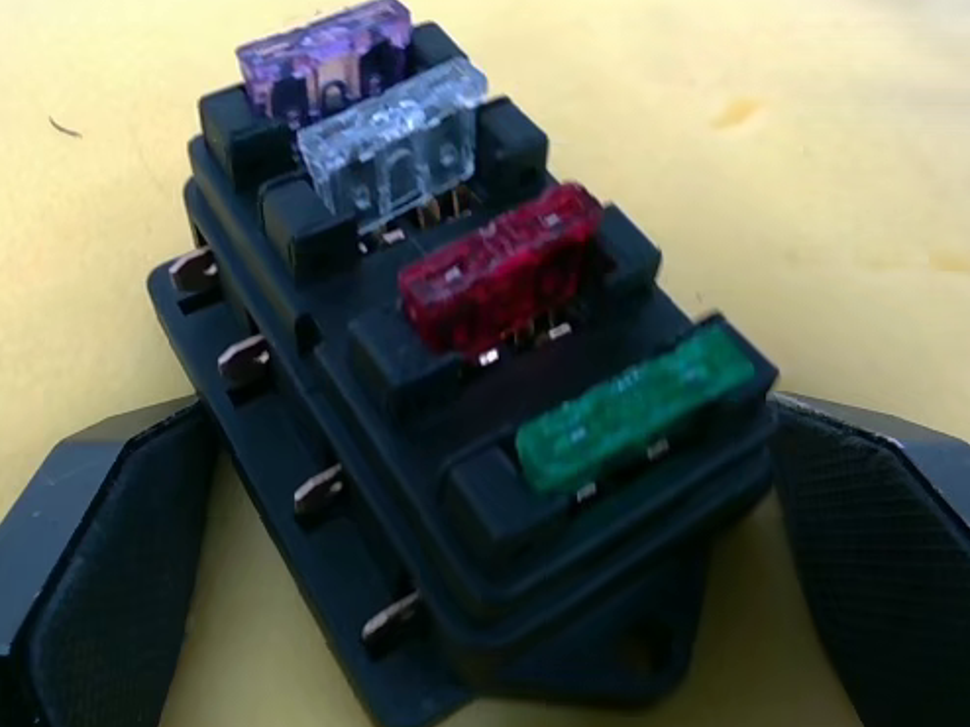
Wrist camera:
<question>If a text caption were centered exactly between the purple fuse seen at (305, 73) and the green fuse seen at (609, 427), on which side of the caption would the green fuse seen at (609, 427) be: left or right?</question>
<answer>right</answer>
<question>If the image were cropped to keep only x < width / 2, would the purple fuse seen at (305, 73) be cut out?</question>
<answer>no</answer>
